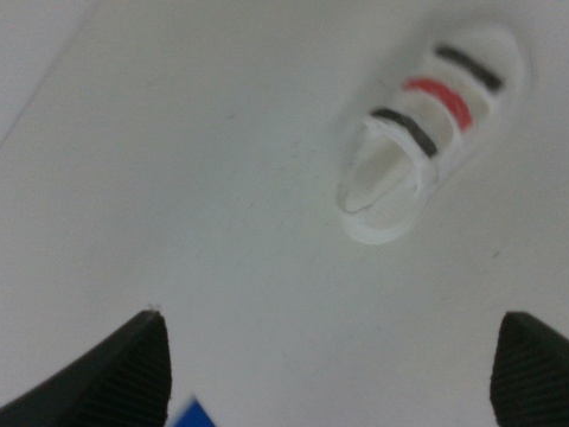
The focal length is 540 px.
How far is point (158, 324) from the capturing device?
11.0 centimetres

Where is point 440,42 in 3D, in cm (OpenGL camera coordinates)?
(8.4, 9.2, -28.6)

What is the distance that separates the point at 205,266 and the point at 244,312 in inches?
1.70

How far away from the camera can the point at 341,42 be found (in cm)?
31.8

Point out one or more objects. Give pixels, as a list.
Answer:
- shoe (430, 131)
- mat (196, 416)

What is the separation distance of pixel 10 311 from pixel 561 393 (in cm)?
47.5

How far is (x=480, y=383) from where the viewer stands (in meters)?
0.273

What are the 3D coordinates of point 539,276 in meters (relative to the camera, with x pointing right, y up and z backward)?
(0.125, -0.031, -0.260)

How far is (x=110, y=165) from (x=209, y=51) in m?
0.118

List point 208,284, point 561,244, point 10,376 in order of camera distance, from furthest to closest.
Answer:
point 10,376
point 208,284
point 561,244

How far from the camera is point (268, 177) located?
34.2 cm

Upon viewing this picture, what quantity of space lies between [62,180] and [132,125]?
0.085 metres

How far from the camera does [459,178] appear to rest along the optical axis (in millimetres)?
279

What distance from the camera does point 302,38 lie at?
1.086 ft

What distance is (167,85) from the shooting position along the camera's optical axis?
0.386 meters

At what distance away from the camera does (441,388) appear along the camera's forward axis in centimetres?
28.3

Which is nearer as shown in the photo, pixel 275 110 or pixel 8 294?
pixel 275 110

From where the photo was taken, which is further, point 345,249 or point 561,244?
point 345,249
